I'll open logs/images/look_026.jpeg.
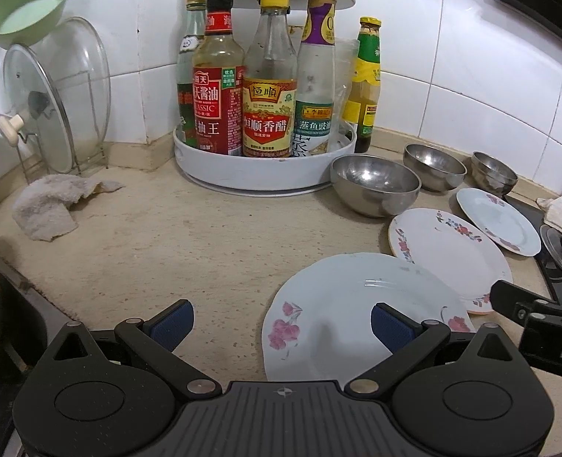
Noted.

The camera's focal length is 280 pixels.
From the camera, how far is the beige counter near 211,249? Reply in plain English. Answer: Depth: 27.5 cm.
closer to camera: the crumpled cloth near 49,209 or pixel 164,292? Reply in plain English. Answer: Pixel 164,292, it seems.
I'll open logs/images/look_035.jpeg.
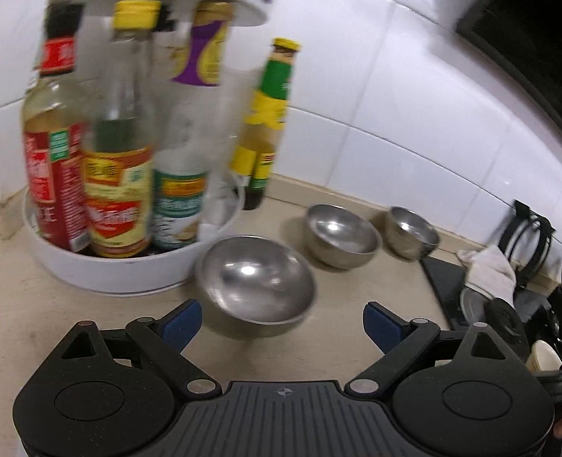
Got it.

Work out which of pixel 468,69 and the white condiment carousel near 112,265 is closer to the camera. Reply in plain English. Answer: Looks like the white condiment carousel near 112,265.
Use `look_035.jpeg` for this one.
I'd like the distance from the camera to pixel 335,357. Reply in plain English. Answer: 25.7 cm from the camera.
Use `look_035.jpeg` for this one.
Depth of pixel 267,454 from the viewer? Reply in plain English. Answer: Looks like 3.6 cm.
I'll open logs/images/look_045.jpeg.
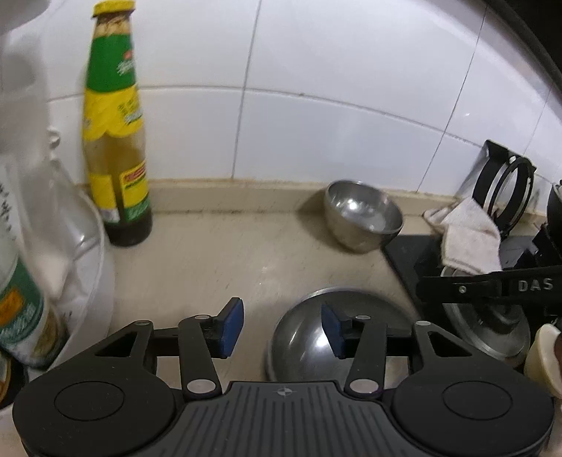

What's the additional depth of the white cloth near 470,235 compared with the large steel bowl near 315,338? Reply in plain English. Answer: Approximately 17.0 cm.
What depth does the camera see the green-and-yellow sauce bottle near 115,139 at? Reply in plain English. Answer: I'd say 20.7 cm.
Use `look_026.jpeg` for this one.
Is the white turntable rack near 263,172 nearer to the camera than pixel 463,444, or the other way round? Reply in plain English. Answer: That's pixel 463,444.
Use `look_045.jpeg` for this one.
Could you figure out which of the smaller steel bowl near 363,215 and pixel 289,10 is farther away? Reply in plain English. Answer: The smaller steel bowl near 363,215 lies farther out.
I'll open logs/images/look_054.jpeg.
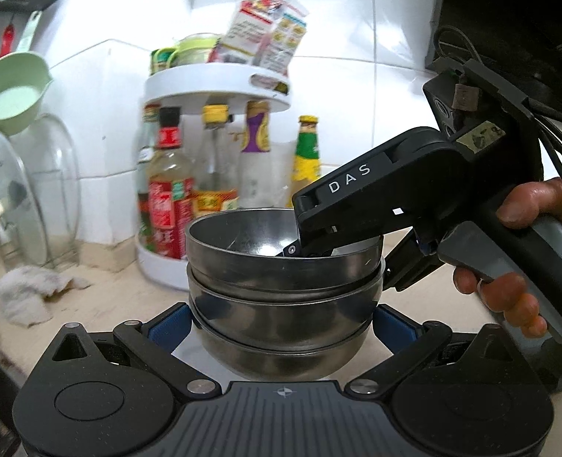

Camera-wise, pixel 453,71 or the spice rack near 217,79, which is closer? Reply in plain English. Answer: Pixel 453,71 is nearer the lens.
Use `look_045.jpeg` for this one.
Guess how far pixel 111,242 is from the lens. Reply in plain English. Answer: 28.2 cm.
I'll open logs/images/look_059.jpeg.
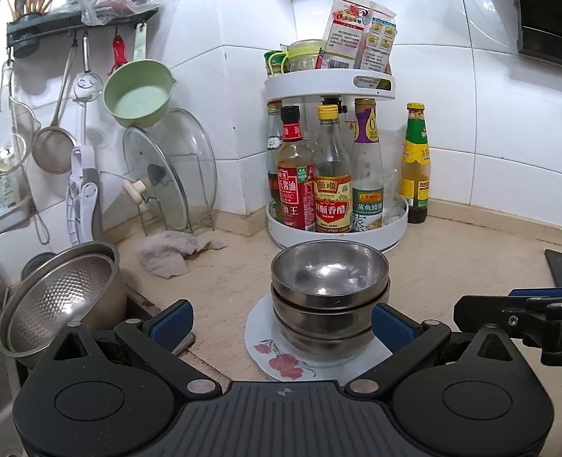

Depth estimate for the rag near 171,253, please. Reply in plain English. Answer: 50.0 cm or so.
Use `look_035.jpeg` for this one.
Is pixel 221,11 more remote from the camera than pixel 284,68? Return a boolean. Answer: false
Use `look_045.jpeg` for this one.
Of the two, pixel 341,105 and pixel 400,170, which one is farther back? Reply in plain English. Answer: That's pixel 400,170.
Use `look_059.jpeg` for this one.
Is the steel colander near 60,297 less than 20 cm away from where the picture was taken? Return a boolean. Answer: false
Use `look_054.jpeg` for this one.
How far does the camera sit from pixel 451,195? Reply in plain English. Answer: Looks like 12.0 cm.
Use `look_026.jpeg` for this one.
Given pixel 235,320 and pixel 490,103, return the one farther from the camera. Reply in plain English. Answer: Farther: pixel 490,103
